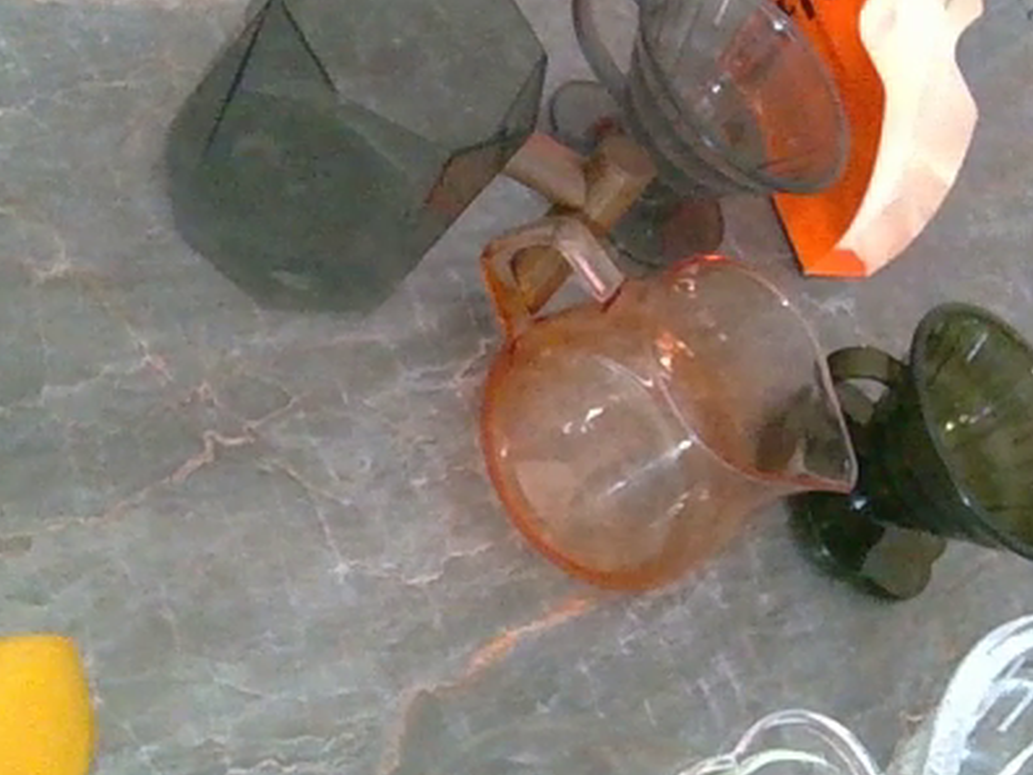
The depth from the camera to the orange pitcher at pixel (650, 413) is 40.2 centimetres.
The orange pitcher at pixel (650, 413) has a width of 11.4 centimetres.
